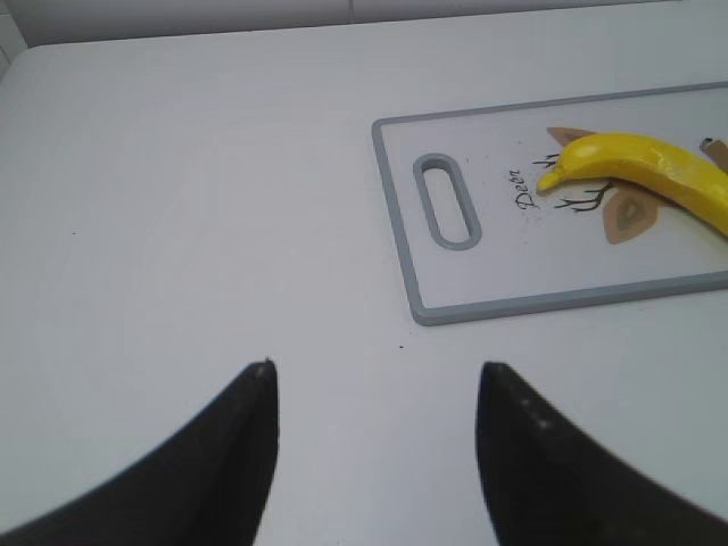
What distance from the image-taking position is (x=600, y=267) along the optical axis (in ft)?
1.340

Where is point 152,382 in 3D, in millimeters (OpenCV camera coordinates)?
(-140, 82, 367)

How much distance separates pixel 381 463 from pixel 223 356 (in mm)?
128

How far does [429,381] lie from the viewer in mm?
362

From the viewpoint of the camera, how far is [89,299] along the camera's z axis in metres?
0.411

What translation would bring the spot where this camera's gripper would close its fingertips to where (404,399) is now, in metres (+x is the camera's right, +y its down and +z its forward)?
(0.022, 0.058, 0.235)

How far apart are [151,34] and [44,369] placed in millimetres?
444

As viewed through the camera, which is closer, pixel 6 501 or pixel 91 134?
pixel 6 501

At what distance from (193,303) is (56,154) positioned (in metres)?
0.230

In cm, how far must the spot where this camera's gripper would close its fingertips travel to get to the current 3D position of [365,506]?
22.4

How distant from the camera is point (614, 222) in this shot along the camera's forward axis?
0.435 metres

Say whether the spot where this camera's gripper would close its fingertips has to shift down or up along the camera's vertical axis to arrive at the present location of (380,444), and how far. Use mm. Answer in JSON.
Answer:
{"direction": "down", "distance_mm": 81}

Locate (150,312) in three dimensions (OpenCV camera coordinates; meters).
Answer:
(-0.155, 0.040, 0.402)

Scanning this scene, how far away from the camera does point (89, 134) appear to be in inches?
20.86

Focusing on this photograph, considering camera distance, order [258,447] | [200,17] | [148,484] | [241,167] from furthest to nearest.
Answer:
[200,17], [241,167], [258,447], [148,484]

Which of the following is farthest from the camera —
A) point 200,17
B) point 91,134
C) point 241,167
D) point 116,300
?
point 200,17

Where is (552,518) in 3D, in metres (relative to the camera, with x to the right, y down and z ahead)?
(0.025, 0.036, 0.077)

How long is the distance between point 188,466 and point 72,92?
60.0 centimetres

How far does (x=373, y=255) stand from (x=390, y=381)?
4.18 inches

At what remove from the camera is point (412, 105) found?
0.544 m

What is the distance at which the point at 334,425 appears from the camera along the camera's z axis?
0.346 metres

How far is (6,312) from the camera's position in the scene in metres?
0.406

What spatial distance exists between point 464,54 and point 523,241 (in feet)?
0.874

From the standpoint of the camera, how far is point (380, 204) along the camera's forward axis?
463 millimetres

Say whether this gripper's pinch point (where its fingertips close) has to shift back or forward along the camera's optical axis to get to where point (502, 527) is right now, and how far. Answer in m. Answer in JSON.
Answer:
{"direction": "back", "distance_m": 0.018}

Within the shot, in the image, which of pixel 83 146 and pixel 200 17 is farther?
pixel 200 17

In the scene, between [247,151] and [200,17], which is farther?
[200,17]
